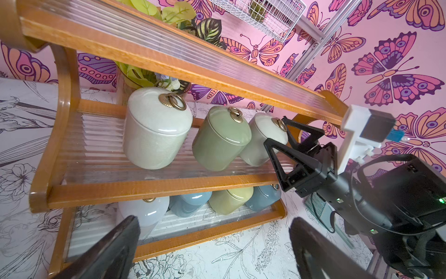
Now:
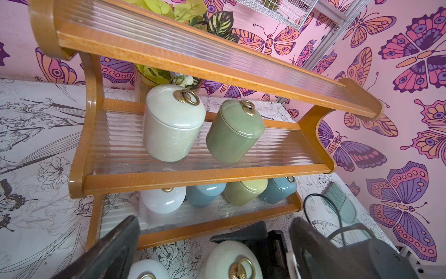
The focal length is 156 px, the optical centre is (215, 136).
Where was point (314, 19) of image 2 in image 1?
[296, 34]
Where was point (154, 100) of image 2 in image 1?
[137, 103]
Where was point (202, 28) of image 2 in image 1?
[190, 33]
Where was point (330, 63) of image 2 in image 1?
[310, 76]
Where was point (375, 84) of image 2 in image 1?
[349, 97]
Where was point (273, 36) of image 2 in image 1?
[258, 47]
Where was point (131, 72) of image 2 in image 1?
[113, 74]
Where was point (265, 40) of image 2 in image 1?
[251, 51]
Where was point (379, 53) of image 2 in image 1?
[352, 69]
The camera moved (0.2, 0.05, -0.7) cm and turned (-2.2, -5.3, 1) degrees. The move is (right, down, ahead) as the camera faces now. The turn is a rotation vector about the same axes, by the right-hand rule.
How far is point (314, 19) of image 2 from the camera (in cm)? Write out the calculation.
Match in image 1: (296, 34)
Lens distortion: small, but non-square pixels can throw off triangulation
Depth by eye ≈ 61.6 cm
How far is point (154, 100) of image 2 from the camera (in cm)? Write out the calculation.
Match in image 1: (137, 103)
Lens distortion: small
Without the rotation = (137, 103) rotated by (2.2, 5.3, -1) degrees = (153, 99)
Parallax in x = 153 − 154 = -1 px, too small to triangulate
Depth by eye ≈ 17.6 cm
